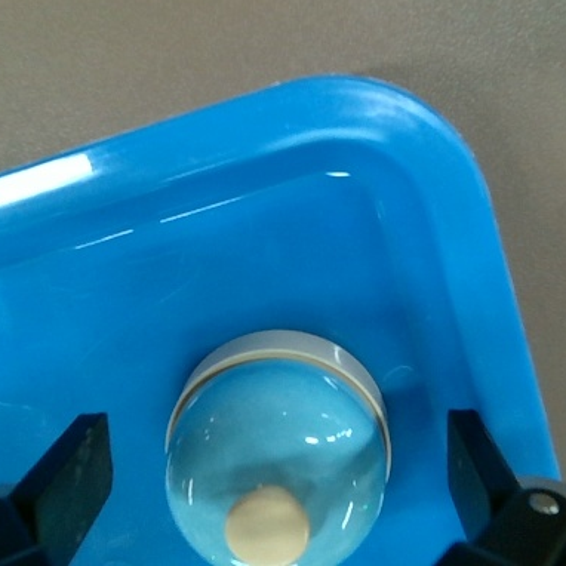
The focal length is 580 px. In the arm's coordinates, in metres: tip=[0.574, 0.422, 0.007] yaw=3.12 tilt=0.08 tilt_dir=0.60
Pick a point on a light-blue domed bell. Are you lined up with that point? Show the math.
Light-blue domed bell: at (277, 427)
Where the gripper would land: (278, 421)
Gap right in the image ≈ 0.003 m
Gap up in the image ≈ 0.012 m
Image right, in the arm's axes = (cos(yaw), sin(yaw)) = (cos(3.12), sin(3.12)) = (-1.000, 0.022)
Image up, in the arm's axes = (-sin(yaw), cos(yaw)) = (-0.022, -1.000)
Move = gap right · image right + gap up · image up = 0.003 · (-1.000, 0.022) + 0.012 · (-0.022, -1.000) = (-0.003, -0.012) m
Target = tip + move = (0.574, 0.422) + (-0.003, -0.012) = (0.571, 0.410) m
Length of the move = √((-0.003)² + (-0.012)²) = 0.012 m
Lined up (within 0.02 m)? 0.012 < 0.02, so yes
